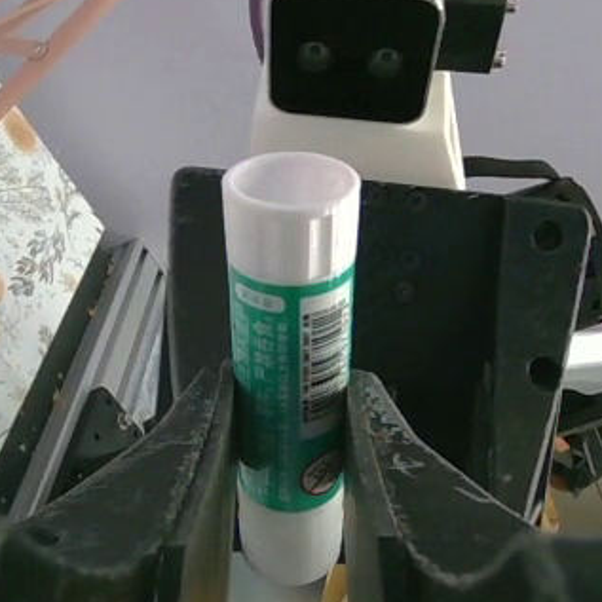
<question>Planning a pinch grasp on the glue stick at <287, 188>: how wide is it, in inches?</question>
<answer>Probably around 0.7 inches.</answer>
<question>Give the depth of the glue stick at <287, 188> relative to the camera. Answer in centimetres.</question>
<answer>Its depth is about 11.1 centimetres.</answer>
